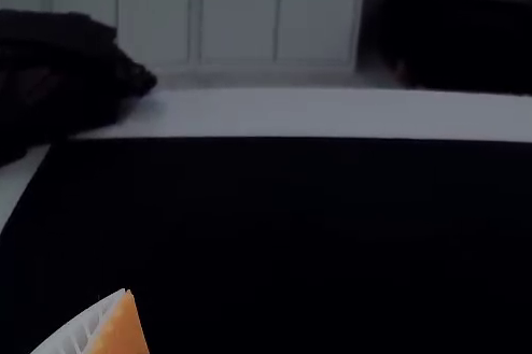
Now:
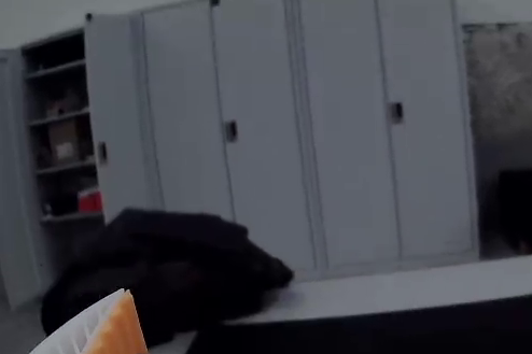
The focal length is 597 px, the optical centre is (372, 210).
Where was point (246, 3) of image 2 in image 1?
out of view
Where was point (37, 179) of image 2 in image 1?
out of view
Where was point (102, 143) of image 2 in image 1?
out of view
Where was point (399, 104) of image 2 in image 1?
out of view
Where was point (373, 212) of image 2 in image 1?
[253, 11]
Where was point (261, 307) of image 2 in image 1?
[118, 117]
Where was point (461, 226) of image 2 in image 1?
[341, 35]
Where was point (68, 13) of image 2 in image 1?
out of view
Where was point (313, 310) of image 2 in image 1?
[171, 124]
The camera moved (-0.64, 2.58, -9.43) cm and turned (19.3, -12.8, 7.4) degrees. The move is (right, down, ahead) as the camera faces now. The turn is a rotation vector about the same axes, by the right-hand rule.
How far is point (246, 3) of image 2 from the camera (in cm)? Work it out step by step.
In image 1: out of view, so can't triangulate
Depth by eye ≈ 337.1 cm
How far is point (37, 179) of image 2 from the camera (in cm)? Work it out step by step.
In image 1: out of view, so can't triangulate
Depth by eye ≈ 373.8 cm
